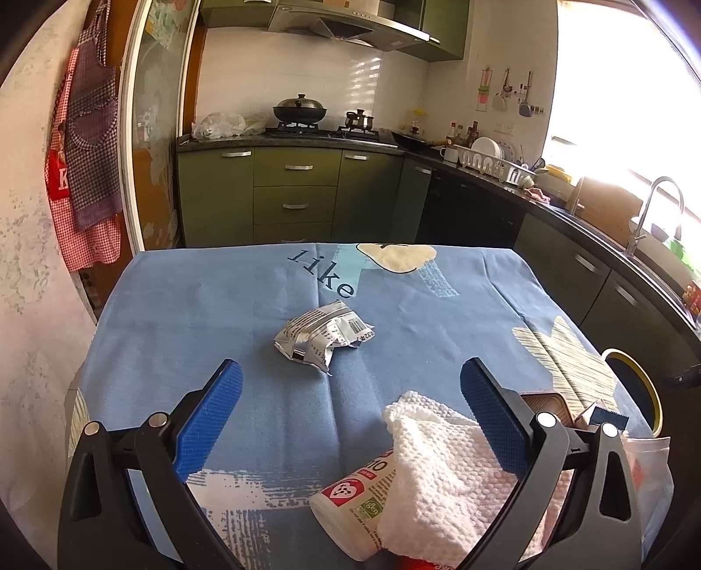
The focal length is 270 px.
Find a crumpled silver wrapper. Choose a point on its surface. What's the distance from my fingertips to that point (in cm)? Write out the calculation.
Where the fingertips would meet: at (347, 360), depth ≈ 13.1 cm
Crumpled silver wrapper: at (322, 335), depth ≈ 20.5 cm
Ahead = object depth − fingertip depth = 20.5 − 13.1 = 7.4 cm
Right of the fingertips ≈ -1.9 cm
Down from the fingertips ≈ 0.1 cm
Straight-line distance = √(ahead² + right² + down²) = √(7.4² + (-1.9)² + 0.1²) = 7.6 cm
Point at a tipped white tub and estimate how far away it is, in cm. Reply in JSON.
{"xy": [350, 504], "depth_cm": 9.4}
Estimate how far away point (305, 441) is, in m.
0.160
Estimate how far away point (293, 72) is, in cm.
133.9
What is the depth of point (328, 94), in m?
1.517
